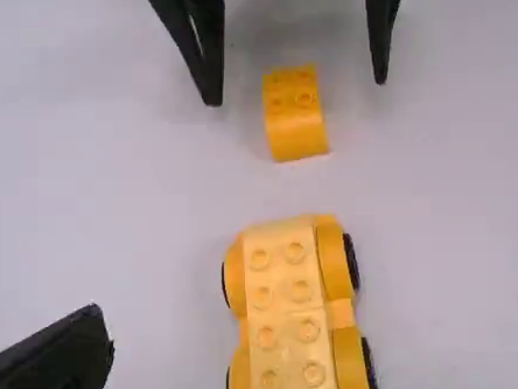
Operator: State the lateral offset of the yellow block @ (293, 117) with respect to the gripper tips. Give it in inches.
Robot: 0.8 inches to the left
Operator: I need the approach-axis distance from the fingertips to the yellow block @ (293, 117). Give it in inches.
Robot: around 6.5 inches
Operator: To get the tool pointing straight at the wheeled yellow car @ (301, 375), which way do I go and by how much in inches?
Robot: 0.4 inches to the left / 3.0 inches down
Operator: Distance the end effector must still advance to draw even with the wheeled yellow car @ (301, 375) in inches?
Robot: around 1.9 inches
